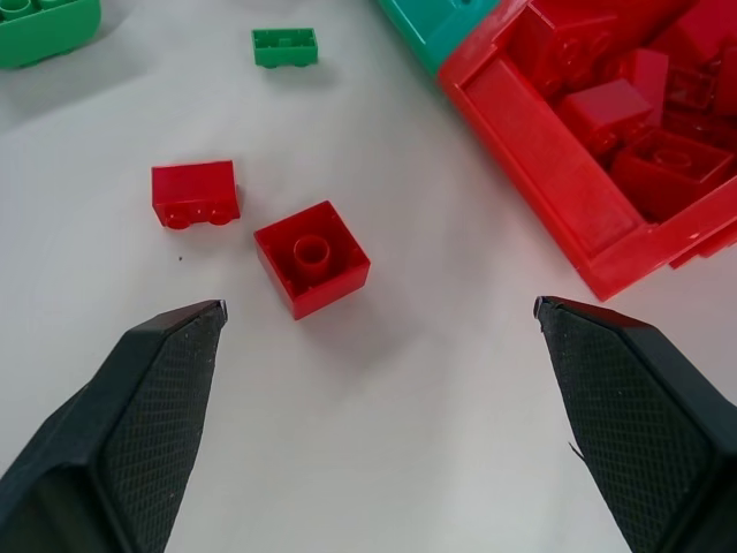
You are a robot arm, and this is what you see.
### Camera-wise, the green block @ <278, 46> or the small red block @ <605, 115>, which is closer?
small red block

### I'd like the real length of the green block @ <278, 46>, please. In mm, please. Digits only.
30

